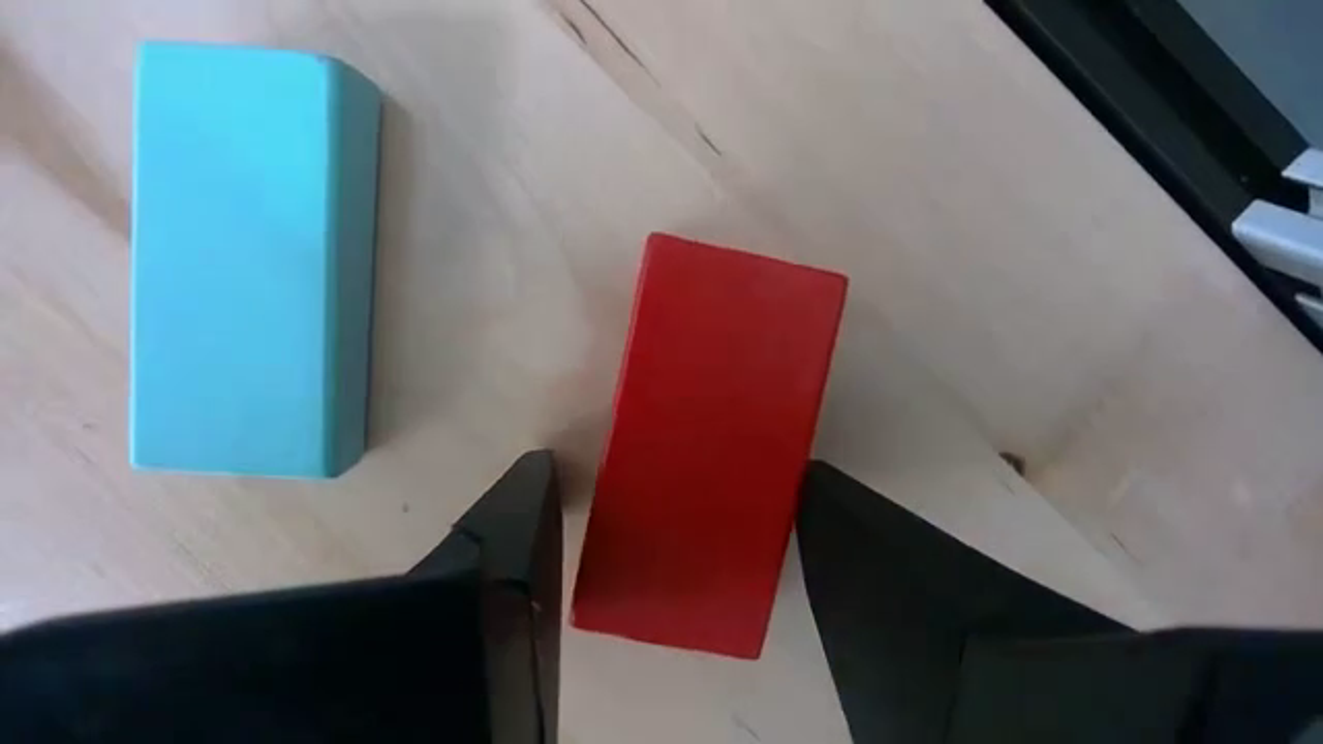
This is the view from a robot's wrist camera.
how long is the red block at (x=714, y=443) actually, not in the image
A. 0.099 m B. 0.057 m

B

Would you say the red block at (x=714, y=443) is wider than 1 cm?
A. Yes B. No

A

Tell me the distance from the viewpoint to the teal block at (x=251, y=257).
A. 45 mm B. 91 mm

B

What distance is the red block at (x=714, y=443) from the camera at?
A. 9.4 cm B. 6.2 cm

A

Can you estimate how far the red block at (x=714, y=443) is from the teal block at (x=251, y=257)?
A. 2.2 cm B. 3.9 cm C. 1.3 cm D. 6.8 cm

D

